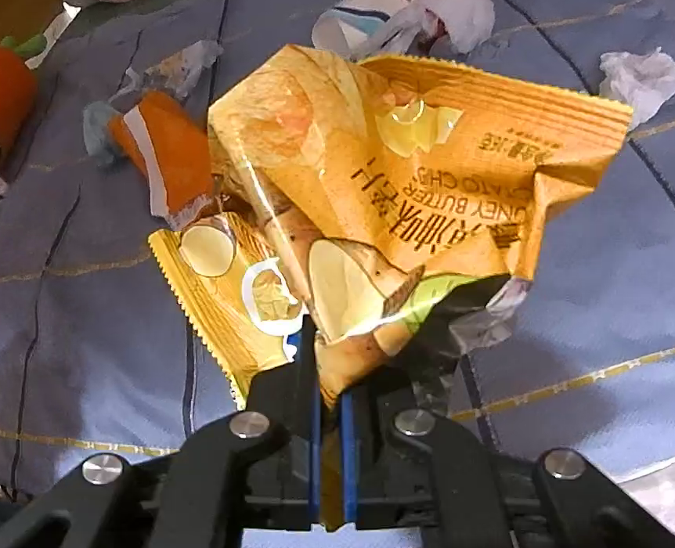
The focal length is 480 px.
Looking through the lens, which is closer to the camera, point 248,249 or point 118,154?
point 248,249

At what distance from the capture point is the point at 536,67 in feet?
1.129

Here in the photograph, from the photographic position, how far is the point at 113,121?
394 millimetres

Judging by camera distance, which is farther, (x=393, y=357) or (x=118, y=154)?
(x=118, y=154)

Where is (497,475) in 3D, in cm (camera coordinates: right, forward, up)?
(2.6, 7.2, -3.4)

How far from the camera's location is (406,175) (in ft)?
0.330

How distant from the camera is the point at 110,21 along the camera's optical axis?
0.702 m

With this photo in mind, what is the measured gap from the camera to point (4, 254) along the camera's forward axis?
0.418 metres

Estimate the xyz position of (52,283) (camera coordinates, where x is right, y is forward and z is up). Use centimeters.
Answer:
(-25.1, 37.3, -1.6)

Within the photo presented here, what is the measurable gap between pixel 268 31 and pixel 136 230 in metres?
0.286

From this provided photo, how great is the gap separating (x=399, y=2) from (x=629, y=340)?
0.358 meters

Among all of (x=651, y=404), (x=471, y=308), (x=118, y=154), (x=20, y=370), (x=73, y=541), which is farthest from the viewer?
(x=118, y=154)

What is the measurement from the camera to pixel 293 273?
9.7 cm

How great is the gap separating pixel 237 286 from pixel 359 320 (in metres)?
0.045

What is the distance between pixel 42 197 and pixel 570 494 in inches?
21.09

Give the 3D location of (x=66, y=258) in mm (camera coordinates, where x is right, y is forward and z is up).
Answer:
(-242, 384, 7)

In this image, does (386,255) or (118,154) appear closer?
(386,255)

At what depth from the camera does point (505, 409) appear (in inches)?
8.95

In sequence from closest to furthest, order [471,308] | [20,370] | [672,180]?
[471,308], [672,180], [20,370]

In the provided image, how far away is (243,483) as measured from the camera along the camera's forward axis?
0.245 feet

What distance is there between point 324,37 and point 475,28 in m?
0.139

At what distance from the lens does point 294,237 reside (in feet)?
0.318

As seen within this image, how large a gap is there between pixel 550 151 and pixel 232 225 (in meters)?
0.081
